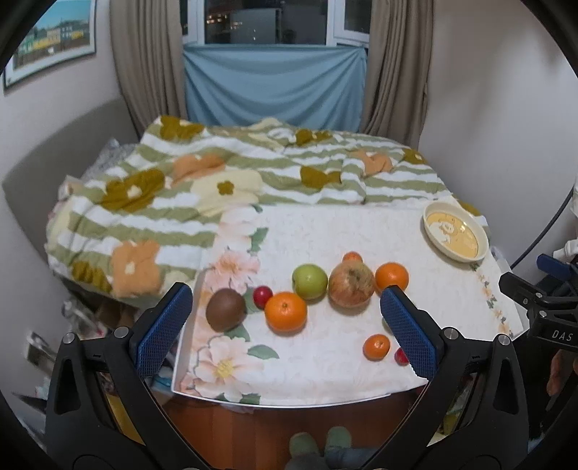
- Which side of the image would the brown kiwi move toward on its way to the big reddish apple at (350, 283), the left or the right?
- right
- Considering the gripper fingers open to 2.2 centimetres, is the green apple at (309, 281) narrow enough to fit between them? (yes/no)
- no
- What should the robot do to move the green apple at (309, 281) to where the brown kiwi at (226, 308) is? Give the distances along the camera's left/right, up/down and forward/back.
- 11.6 centimetres left, 3.5 centimetres down, 2.8 centimetres back
